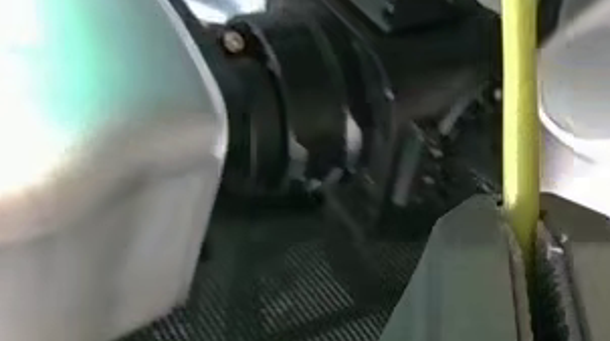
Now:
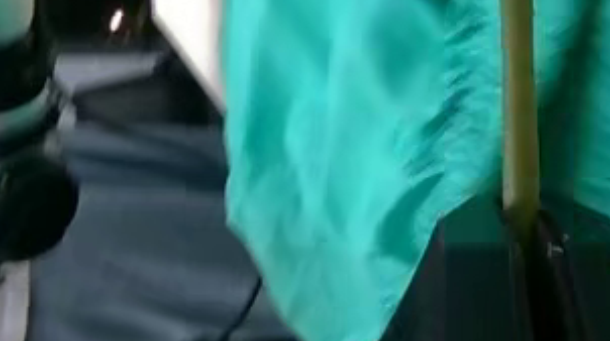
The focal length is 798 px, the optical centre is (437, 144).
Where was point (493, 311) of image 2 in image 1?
on the gripper
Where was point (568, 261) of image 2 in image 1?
on the gripper
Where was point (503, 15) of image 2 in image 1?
moved
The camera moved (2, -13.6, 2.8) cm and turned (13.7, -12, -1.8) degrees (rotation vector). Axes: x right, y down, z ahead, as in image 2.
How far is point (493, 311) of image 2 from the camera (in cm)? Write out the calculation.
Match in image 1: it moves with the camera, so can't triangulate
Depth ≈ 6.8 cm
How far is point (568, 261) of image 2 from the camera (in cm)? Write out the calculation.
Match in image 1: it moves with the camera, so can't triangulate
Depth ≈ 7.3 cm
